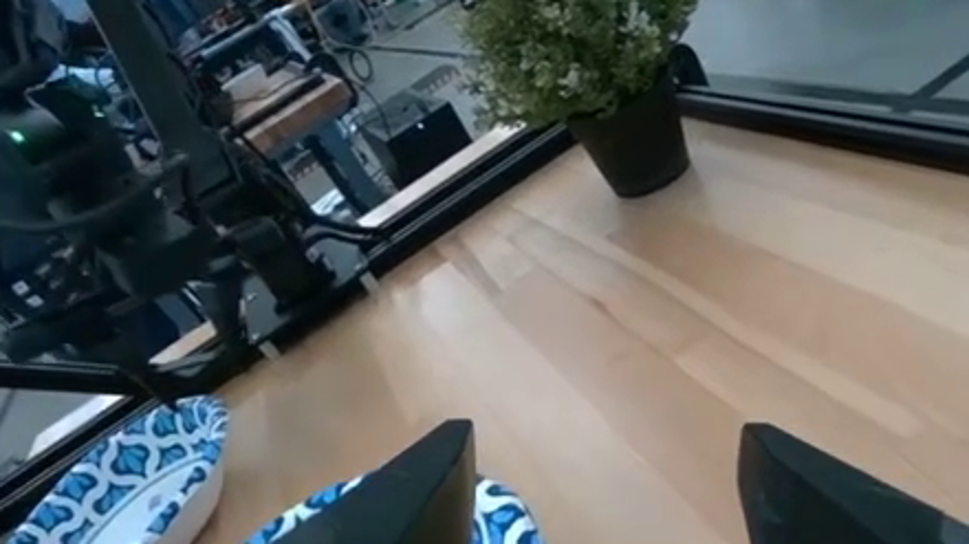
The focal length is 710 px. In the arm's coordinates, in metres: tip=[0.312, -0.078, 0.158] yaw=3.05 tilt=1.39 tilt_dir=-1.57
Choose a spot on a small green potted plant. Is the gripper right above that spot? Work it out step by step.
Small green potted plant: at (578, 20)
Spot straight below the gripper: below the image
Gap right in the image ≈ 0.006 m
Gap up in the image ≈ 0.393 m
Image right, in the arm's axes = (cos(yaw), sin(yaw)) = (cos(3.05), sin(3.05)) = (-0.996, 0.091)
Image up, in the arm's axes = (-sin(yaw), cos(yaw)) = (-0.091, -0.996)
Move = gap right × image right + gap up × image up = 0.006 × (-0.996, 0.091) + 0.393 × (-0.091, -0.996) = (-0.042, -0.391) m
Goal = tip + move = (0.312, -0.078) + (-0.042, -0.391) = (0.270, -0.469) m
Distance to move = √((-0.042)² + (-0.391)²) = 0.393 m
Lined up (within 0.02 m)? 0.393 ≥ 0.02, so no
